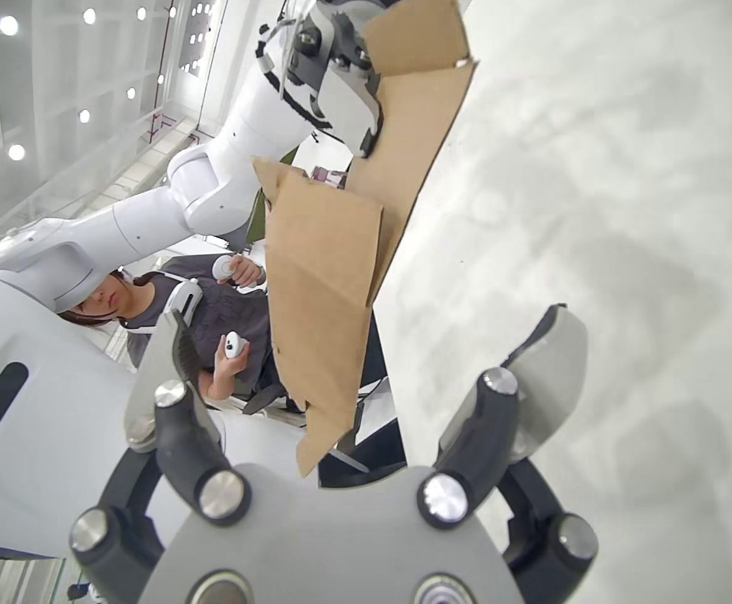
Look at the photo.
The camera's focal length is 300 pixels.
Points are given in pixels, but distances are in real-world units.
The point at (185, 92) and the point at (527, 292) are 776 cm apart.
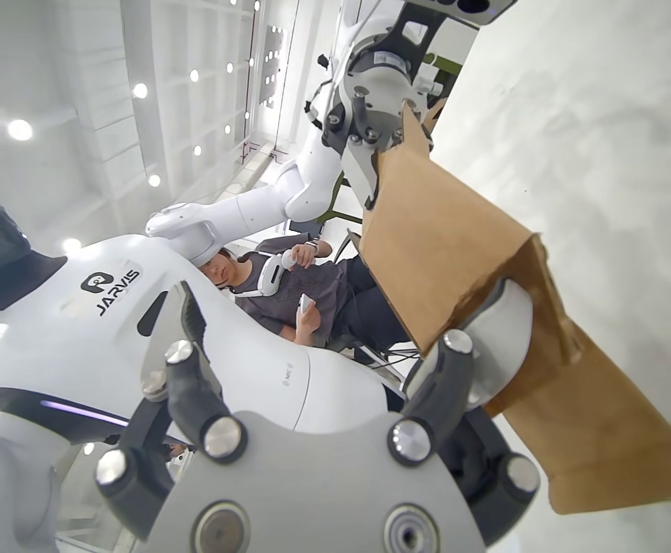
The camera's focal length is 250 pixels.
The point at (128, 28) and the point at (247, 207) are 571 cm apart.
